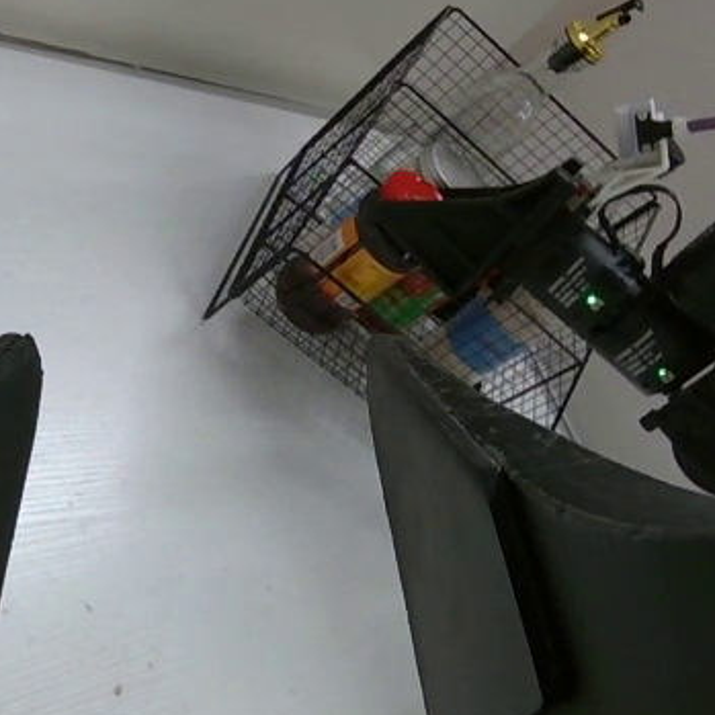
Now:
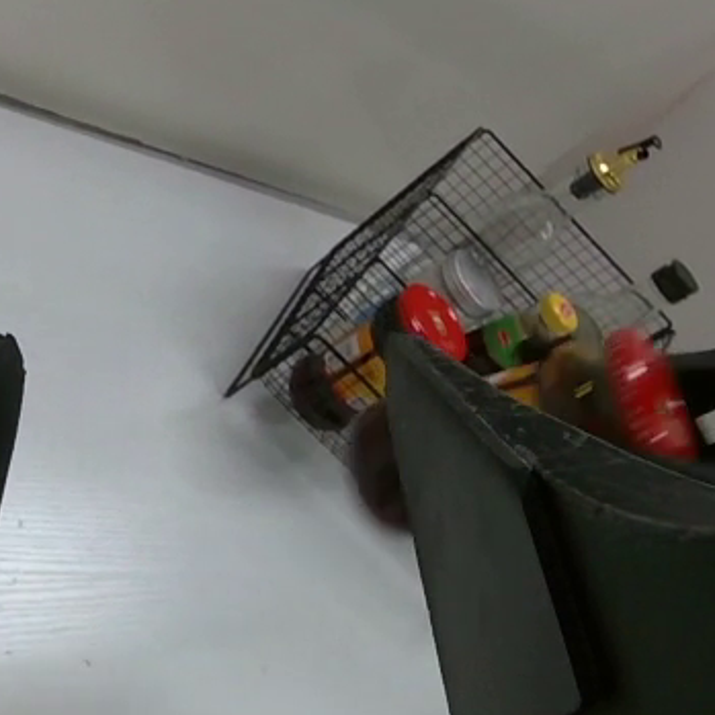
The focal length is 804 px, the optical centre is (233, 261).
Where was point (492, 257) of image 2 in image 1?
[469, 144]
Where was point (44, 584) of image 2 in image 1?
[34, 536]
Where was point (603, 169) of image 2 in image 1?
[582, 38]
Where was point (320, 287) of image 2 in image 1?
[292, 193]
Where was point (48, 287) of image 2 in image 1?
[3, 224]
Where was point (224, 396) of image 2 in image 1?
[203, 318]
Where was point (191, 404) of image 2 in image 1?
[170, 329]
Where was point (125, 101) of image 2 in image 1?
[65, 11]
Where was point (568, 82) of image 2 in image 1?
out of view
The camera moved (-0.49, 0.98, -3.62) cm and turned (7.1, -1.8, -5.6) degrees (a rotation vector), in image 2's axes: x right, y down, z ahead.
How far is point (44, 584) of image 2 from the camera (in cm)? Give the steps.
In image 1: (34, 536)
Lens distortion: small
Corrected for the turn = (34, 536) rotated by (-7.1, 1.8, 5.6) degrees = (19, 629)
Shift in y = 629 - 584 = 45 px
Pixels from centre = 629 - 261 = 368 px
Depth = (focal length * move down - pixels from centre * move ahead) / shift = (804 * 0.98 - 368 * (-3.62)) / 45 = (787.92 - (-1332.16)) / 45 = 2120.08 / 45 = 47.1 cm
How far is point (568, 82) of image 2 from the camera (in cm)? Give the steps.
In image 1: out of view, so can't triangulate
Depth ≈ 87.5 cm
